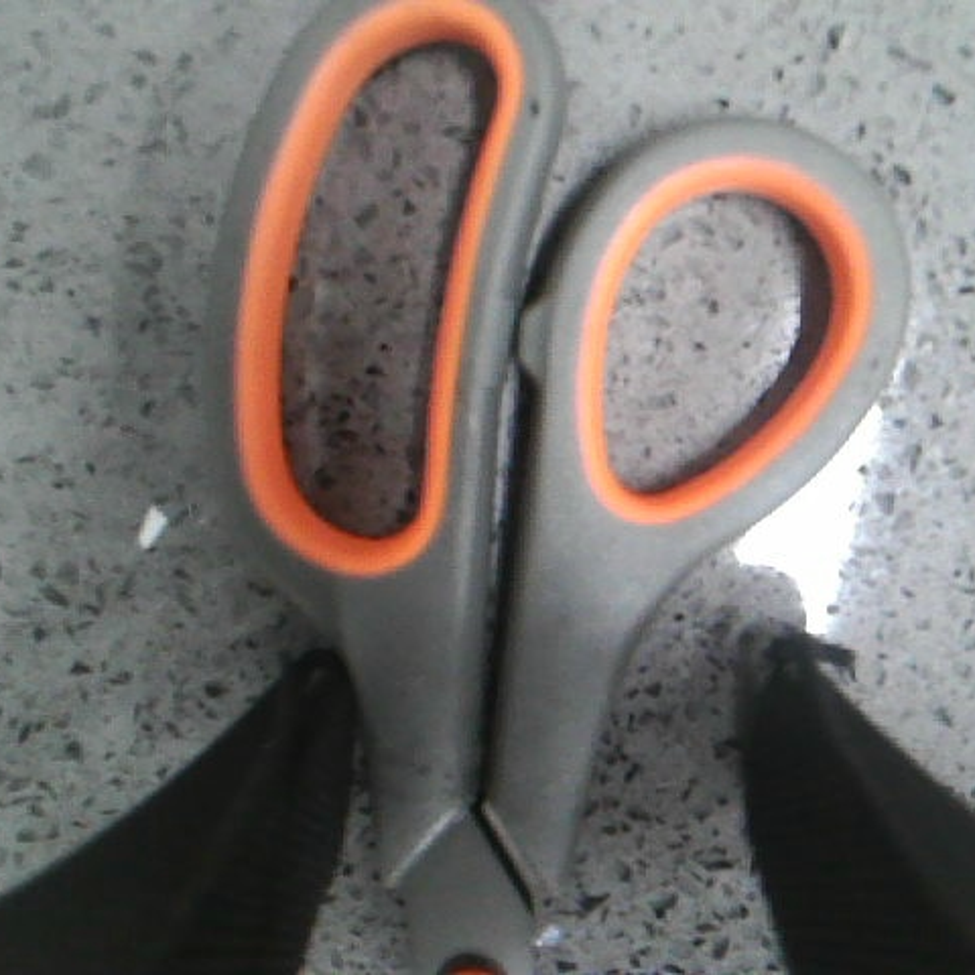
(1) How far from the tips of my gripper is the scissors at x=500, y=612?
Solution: about 0.015 m
